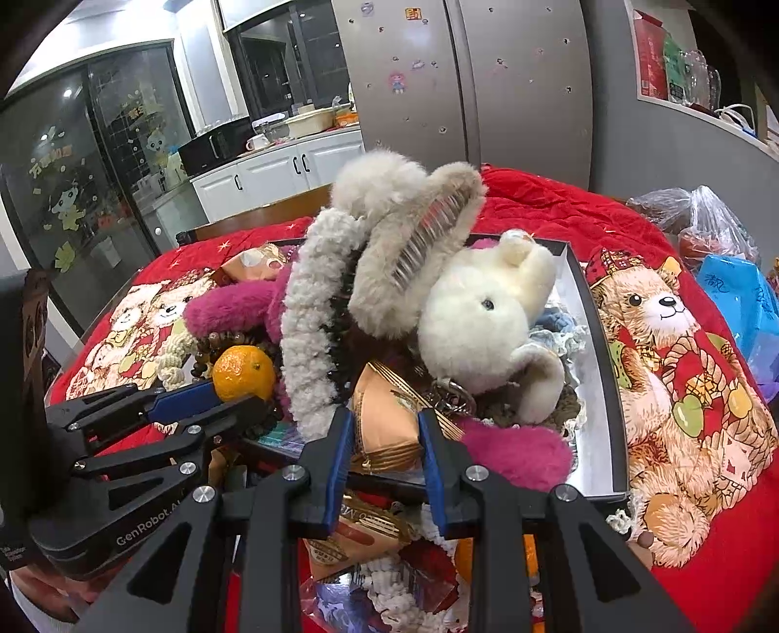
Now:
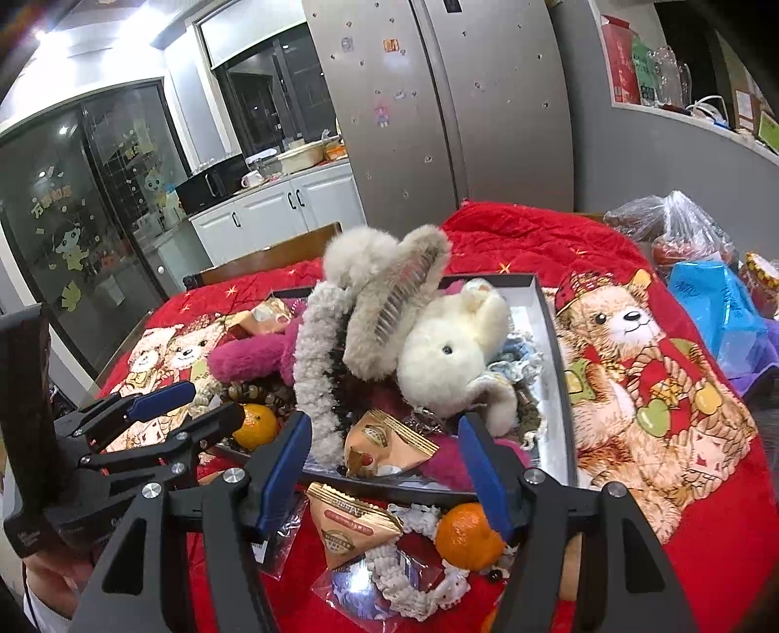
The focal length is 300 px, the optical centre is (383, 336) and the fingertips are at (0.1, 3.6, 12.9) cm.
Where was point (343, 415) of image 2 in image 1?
[340, 383]
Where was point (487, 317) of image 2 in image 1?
[533, 271]
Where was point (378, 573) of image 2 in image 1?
[375, 591]
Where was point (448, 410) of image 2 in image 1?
[483, 384]
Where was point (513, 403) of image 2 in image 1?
[560, 382]
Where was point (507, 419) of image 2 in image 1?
[550, 402]
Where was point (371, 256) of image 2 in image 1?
[393, 183]
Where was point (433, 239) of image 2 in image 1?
[468, 177]
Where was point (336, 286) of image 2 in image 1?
[346, 213]
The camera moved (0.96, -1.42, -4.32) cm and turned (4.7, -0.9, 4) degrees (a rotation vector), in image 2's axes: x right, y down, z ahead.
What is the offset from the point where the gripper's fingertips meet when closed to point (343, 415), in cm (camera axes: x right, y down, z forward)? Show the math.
In image 1: (340, 383)
Lens distortion: small
Without the rotation = (340, 383) rotated by (-4.7, 0.9, -4) degrees = (348, 411)
Shift in x = 348 − 343 = 5 px, too small to triangulate
Depth by eye ≈ 19.2 cm
Right of the camera ≈ -2.7 cm
Down from the camera ≈ 5.2 cm
Offset = (right, down, depth) − fingertips = (-2.7, 5.2, 19.2) − (0.1, 3.6, 12.9) = (-2.8, 1.6, 6.3) cm
If I closed now, would that point be between the fingertips? no
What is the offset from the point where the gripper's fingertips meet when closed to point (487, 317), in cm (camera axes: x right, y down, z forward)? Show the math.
In image 1: (533, 271)
Lens distortion: too large to triangulate
Depth by eye ≈ 17.7 cm
Right of the camera ≈ 6.4 cm
Down from the camera ≈ -1.2 cm
Offset = (right, down, depth) − fingertips = (6.4, -1.2, 17.7) − (0.1, 3.6, 12.9) = (6.3, -4.8, 4.8) cm
If I closed now, would that point be between the fingertips? no
